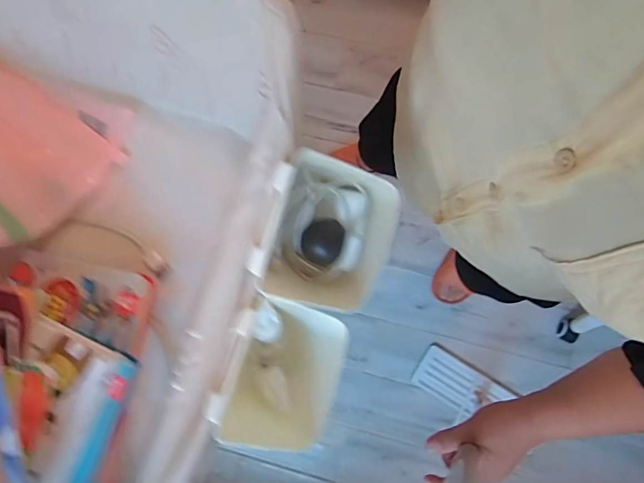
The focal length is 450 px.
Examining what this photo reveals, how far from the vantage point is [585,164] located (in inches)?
8.45

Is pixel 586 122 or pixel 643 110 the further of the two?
pixel 586 122

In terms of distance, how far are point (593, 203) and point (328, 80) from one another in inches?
46.77

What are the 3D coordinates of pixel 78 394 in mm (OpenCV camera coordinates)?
(-178, 112, 326)

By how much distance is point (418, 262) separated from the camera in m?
1.267

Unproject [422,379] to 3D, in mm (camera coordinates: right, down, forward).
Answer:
(273, 376, 1213)

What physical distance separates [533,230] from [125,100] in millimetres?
370

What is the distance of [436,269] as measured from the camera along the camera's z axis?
49.21 inches

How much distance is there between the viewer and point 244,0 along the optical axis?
1.031 ft

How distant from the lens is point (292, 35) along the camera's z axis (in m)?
0.317

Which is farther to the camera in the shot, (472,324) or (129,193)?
(472,324)

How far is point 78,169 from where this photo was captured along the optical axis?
41.7 cm

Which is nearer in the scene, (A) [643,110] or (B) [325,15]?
(A) [643,110]

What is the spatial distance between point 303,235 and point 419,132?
142mm

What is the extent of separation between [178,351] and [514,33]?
0.324m

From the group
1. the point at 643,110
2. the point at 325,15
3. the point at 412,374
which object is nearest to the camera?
the point at 643,110

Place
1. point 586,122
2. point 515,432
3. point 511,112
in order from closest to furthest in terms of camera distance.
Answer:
point 586,122
point 511,112
point 515,432

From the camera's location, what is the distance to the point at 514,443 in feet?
1.441

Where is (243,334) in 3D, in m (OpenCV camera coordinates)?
(-0.062, 0.074, 0.353)

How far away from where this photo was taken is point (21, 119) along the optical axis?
417 millimetres

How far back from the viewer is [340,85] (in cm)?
131.5

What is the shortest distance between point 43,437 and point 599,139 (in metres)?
0.394

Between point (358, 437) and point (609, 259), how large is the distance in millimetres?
1134
